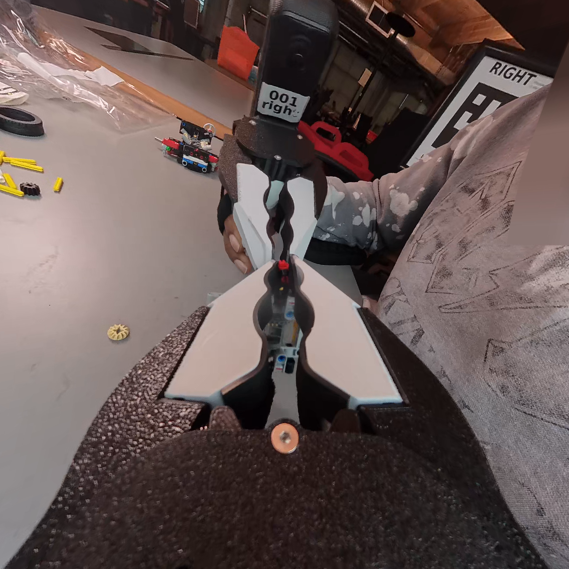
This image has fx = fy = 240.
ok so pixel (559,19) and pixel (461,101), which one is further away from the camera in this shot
Pixel (559,19)
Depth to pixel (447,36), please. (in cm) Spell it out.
Four hundred twenty-eight centimetres
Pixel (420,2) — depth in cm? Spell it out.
Four hundred sixteen centimetres
